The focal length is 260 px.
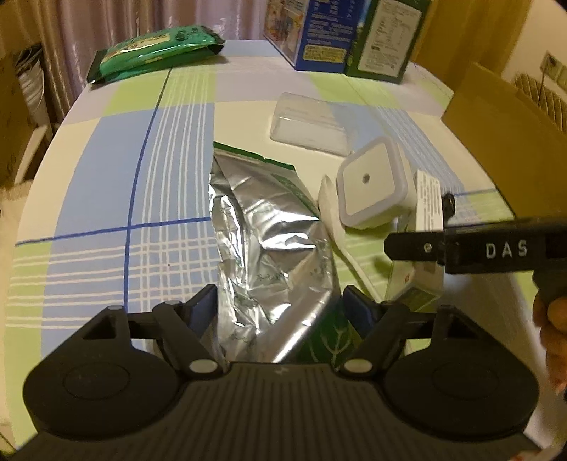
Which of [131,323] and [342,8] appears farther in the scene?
[342,8]

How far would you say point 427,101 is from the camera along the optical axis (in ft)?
1.349

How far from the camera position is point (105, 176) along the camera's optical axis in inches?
7.86

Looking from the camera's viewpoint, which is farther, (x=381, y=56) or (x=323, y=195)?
(x=381, y=56)

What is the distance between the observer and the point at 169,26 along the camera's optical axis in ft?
2.885

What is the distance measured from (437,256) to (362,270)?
6.7 cm

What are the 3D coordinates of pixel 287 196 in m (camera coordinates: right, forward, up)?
(0.004, 0.158, 0.018)

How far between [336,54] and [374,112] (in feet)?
0.433

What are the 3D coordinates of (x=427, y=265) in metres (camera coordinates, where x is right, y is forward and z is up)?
(0.093, 0.148, -0.025)

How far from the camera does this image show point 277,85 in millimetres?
331

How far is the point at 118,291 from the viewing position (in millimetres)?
149

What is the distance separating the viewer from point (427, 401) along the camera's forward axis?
0.139 feet

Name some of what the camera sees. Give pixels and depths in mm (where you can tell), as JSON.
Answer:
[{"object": "white square night light", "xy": [371, 184], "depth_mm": 195}, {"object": "blue box", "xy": [308, 32], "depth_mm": 317}, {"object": "crumpled silver foil pouch", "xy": [269, 240], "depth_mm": 140}, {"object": "green box", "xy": [386, 35], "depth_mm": 332}, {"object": "green packet", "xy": [156, 53], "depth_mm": 299}, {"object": "clear plastic tray", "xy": [311, 124]}]

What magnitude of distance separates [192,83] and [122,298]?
0.294 m

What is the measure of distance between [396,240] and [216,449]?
5.92 inches

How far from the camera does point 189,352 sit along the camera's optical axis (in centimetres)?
6.6

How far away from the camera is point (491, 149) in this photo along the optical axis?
0.286 metres

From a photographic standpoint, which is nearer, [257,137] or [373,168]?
[373,168]
